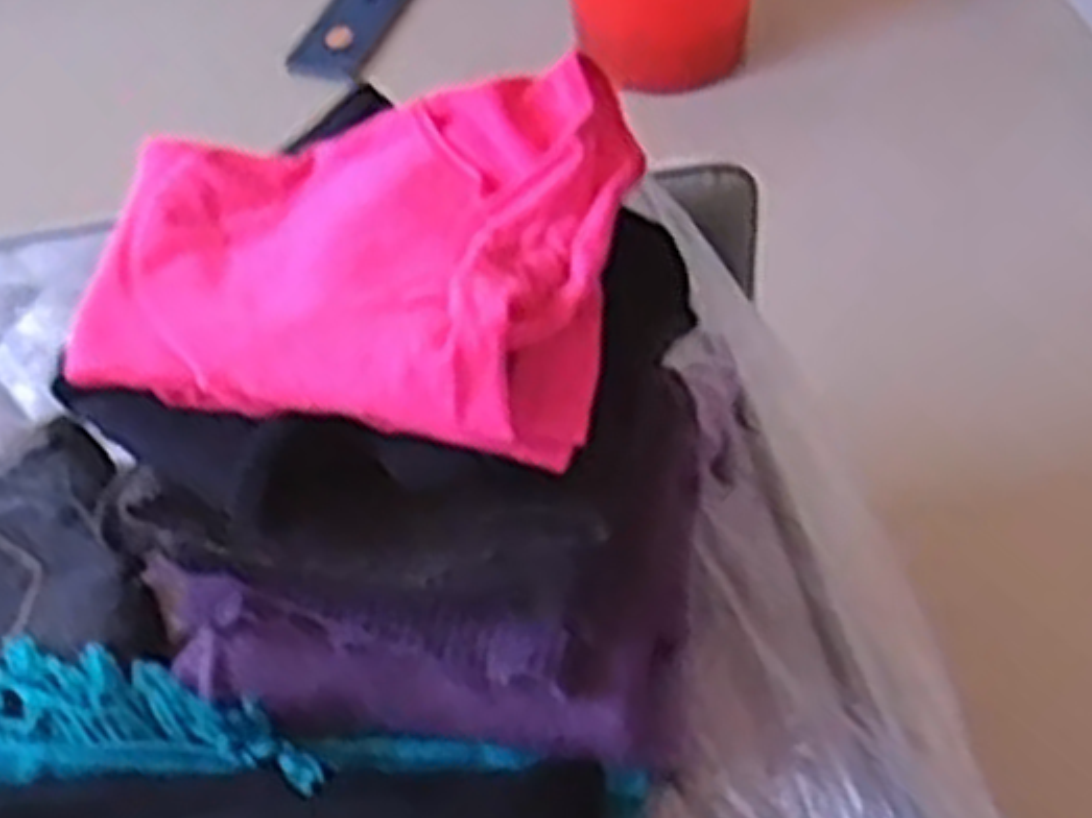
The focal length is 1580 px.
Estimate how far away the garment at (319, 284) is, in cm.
70.9
